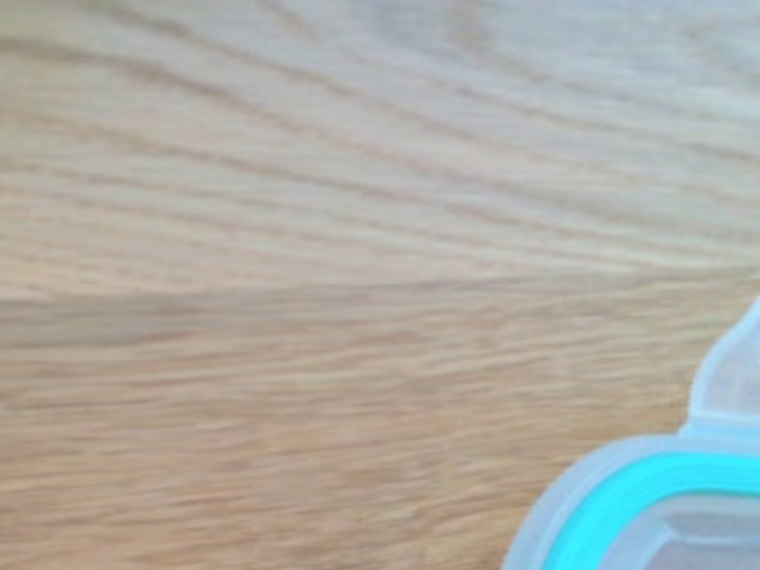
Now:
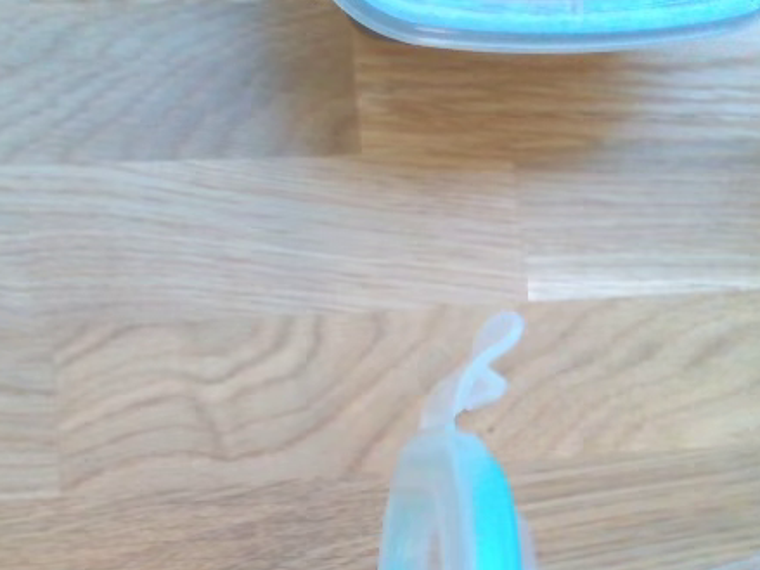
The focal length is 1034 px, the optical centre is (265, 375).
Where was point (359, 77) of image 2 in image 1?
out of view
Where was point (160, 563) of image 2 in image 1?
out of view
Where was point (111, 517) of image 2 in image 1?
out of view
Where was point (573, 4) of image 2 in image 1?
out of view
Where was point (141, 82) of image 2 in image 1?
out of view
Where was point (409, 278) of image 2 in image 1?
out of view
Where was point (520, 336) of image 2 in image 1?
out of view
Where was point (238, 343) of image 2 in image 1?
out of view
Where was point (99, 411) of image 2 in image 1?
out of view
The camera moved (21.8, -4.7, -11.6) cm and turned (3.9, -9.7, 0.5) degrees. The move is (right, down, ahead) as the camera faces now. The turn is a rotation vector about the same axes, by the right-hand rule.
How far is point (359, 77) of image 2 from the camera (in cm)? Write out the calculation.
Same point in image 1: out of view, so can't triangulate
Estimated depth ~ 33.7 cm
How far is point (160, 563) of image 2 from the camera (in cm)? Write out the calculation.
Same point in image 1: out of view, so can't triangulate
Estimated depth ~ 30.8 cm
